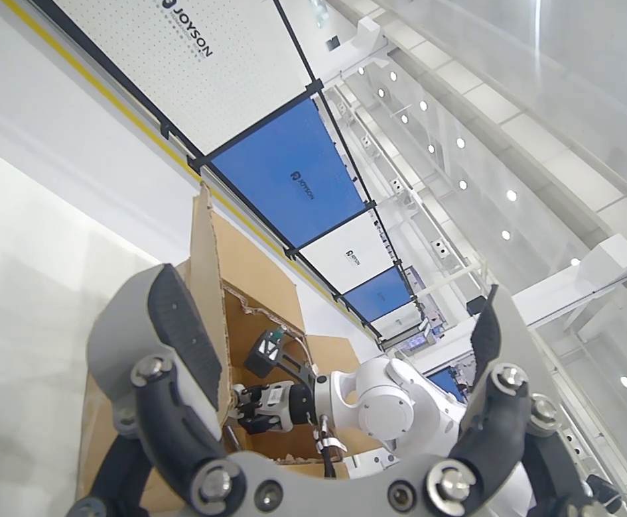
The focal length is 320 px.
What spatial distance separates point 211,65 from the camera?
2145mm

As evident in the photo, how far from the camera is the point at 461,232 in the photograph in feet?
23.523

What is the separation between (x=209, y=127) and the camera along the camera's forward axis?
243.1 cm

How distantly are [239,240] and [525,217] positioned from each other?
6899mm

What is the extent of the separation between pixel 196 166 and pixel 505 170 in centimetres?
592.6

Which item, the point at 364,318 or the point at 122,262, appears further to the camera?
the point at 364,318

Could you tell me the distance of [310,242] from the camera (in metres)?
3.640

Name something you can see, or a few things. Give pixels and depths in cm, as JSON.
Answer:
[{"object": "box", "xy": [249, 282], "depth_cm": 51.0}]

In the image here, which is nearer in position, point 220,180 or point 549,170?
point 220,180

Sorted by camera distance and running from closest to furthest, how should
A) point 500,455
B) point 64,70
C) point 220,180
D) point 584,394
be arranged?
point 500,455 → point 64,70 → point 220,180 → point 584,394

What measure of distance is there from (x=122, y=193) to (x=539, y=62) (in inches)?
239.92

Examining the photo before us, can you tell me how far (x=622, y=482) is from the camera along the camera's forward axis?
4.673 metres

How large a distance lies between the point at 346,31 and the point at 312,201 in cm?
668.6

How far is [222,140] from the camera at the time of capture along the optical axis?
8.288ft

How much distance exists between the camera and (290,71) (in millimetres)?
2304

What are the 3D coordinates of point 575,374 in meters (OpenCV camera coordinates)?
(5.182, 2.291, 5.657)

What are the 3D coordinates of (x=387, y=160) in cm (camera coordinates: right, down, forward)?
(177.3, -237.4, 761.1)

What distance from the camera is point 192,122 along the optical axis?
7.783ft
